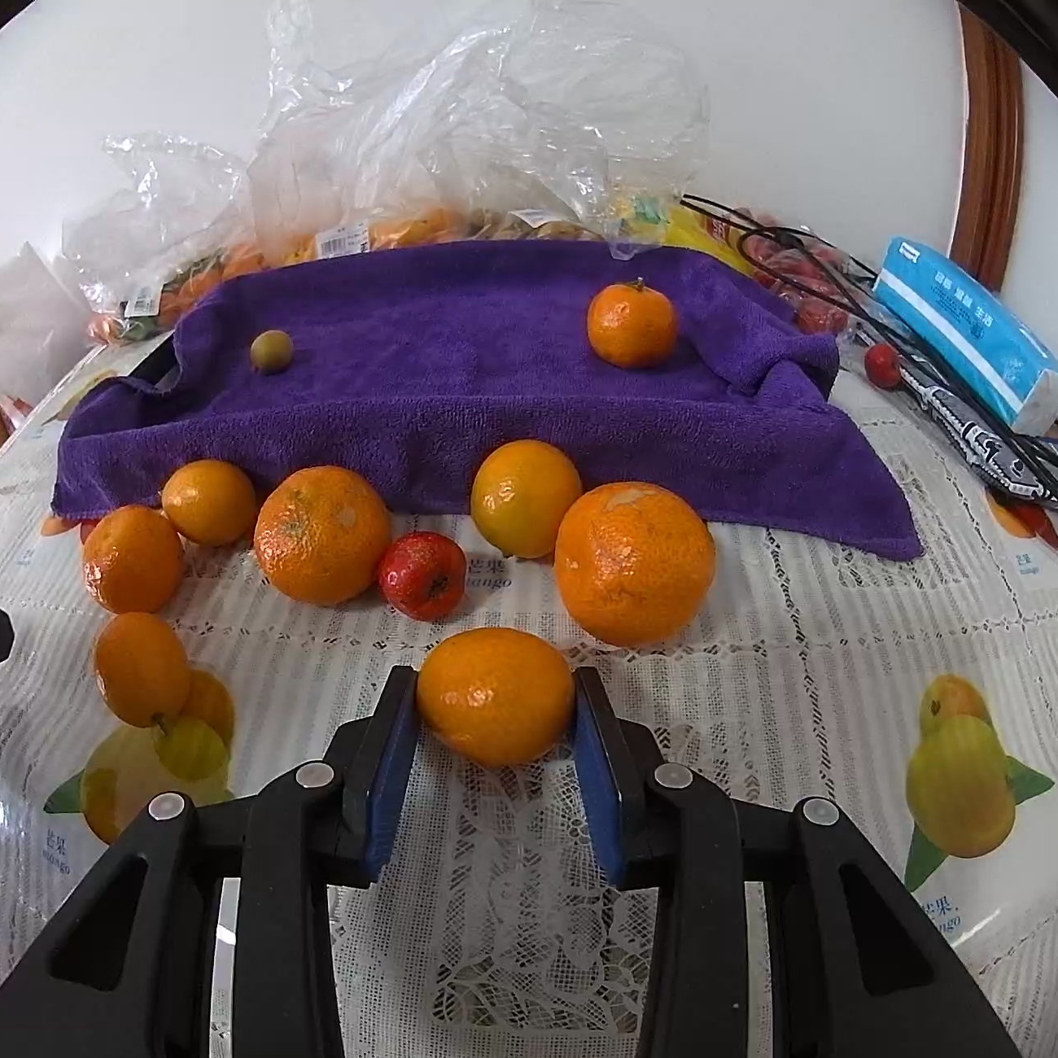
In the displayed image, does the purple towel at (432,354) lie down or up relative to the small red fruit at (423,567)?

Up.

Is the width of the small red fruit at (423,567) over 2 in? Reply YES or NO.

NO.

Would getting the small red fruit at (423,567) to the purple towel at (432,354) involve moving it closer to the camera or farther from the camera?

Farther.

